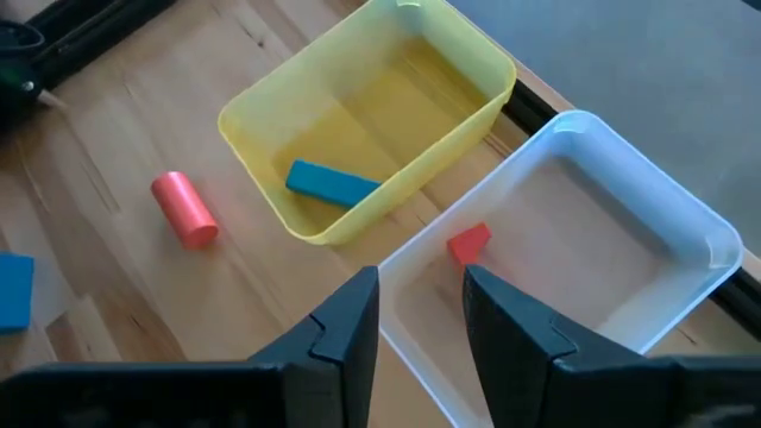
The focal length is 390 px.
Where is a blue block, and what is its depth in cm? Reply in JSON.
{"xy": [339, 188], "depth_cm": 30.6}
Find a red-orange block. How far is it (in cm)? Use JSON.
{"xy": [466, 245], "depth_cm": 26.8}
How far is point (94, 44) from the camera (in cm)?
39.6
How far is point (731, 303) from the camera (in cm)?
25.2
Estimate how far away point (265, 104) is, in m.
0.299
